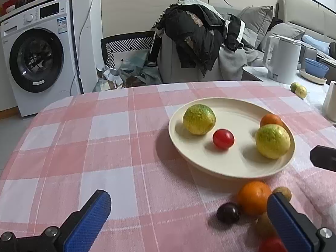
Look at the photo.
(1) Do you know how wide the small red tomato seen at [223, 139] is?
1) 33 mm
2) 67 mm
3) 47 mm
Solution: 1
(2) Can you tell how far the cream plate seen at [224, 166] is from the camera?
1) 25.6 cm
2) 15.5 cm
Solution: 1
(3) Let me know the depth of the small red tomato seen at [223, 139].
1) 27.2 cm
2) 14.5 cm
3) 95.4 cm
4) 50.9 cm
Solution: 1
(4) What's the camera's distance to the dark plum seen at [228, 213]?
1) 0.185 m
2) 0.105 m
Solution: 1
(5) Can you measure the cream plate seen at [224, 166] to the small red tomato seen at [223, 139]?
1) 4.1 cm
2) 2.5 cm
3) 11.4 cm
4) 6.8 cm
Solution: 1
